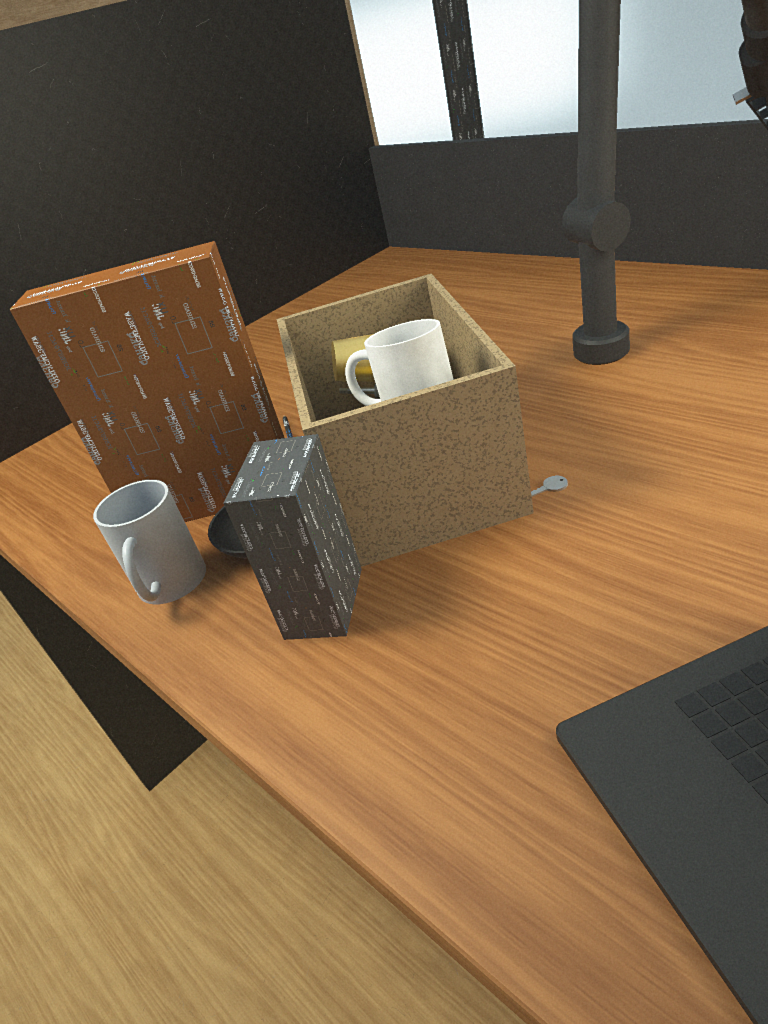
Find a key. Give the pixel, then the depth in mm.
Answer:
(551, 485), 770 mm

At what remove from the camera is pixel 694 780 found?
470 mm

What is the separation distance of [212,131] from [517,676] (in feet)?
3.601

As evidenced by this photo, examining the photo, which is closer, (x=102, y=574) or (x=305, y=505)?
(x=305, y=505)

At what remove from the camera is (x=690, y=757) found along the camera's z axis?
1.585ft

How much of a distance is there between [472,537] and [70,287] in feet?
1.578

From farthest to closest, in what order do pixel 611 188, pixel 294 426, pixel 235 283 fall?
pixel 235 283 > pixel 294 426 > pixel 611 188

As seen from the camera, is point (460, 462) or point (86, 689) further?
point (86, 689)

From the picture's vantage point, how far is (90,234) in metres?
1.137

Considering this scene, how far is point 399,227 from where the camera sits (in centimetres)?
154.1

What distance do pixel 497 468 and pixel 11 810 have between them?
1476 millimetres

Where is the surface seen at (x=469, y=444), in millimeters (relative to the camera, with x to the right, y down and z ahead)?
(81, -64, 681)

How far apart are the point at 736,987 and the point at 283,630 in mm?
427

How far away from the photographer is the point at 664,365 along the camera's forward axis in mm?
922

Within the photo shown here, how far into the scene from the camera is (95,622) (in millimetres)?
761

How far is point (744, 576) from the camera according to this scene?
614 millimetres

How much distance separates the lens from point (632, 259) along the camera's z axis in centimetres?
121.7

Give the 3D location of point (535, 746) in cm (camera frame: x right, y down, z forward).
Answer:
(11.2, 17.3, 52.9)
